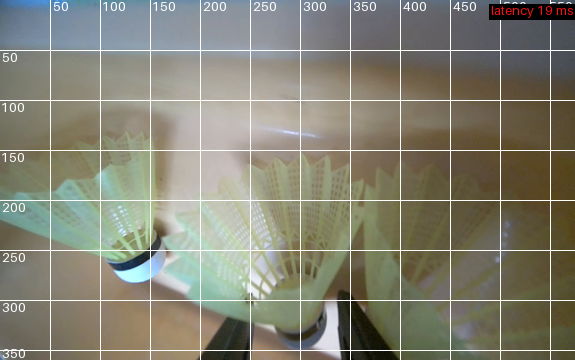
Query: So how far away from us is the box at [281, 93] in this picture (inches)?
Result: 3.2
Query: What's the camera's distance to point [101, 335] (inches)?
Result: 5.2
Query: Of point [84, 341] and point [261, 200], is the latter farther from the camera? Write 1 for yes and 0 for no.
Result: 0
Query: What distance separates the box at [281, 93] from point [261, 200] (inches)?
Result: 1.8
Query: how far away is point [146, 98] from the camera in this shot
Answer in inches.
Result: 4.0
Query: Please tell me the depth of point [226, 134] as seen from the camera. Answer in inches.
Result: 3.7
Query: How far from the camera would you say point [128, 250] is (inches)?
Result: 4.3
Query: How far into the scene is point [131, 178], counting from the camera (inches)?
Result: 4.2
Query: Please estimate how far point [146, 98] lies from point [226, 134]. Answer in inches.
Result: 1.8
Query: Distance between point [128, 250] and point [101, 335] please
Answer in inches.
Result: 2.9
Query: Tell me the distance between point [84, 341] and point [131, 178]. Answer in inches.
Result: 4.2
